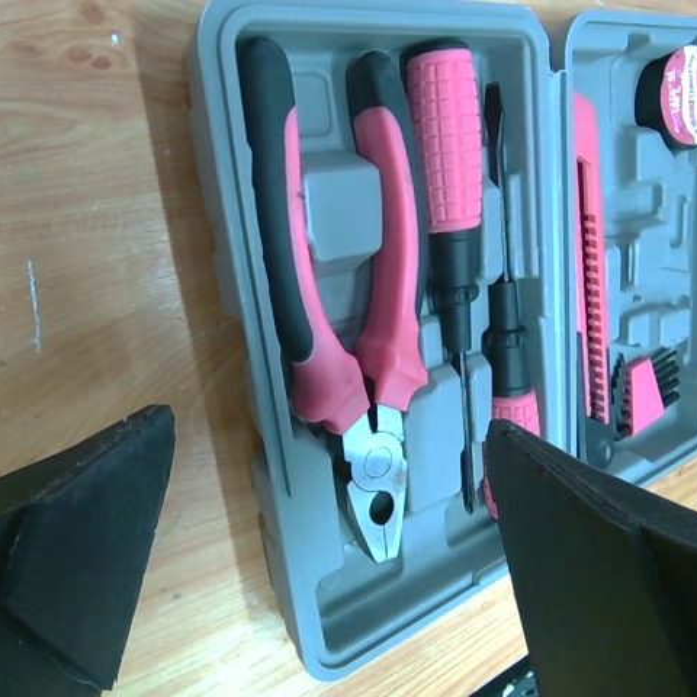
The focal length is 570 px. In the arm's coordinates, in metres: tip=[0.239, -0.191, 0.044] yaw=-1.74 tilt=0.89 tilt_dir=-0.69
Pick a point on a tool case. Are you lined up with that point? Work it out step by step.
Tool case: pixel (347, 606)
Going straight down, the gripper lands at: (302, 413)
Error right in the picture ~ 0.027 m
Error up in the picture ~ -0.075 m
Picture right, in the arm's axes = (cos(yaw), sin(yaw)) = (cos(-1.74), sin(-1.74)) = (-0.168, -0.986)
Picture up, in the arm's axes = (-sin(yaw), cos(yaw)) = (0.986, -0.168)
Move = error right * picture right + error up * picture up = 0.027 * (-0.168, -0.986) + (-0.075) * (0.986, -0.168) = (-0.078, -0.014) m
Target = tip + move = (0.239, -0.191) + (-0.078, -0.014) = (0.161, -0.205) m
Length of the move = sqrt((-0.078)**2 + (-0.014)**2) = 0.079 m
Lined up (within 0.02 m)? 0.079 >= 0.02, so no
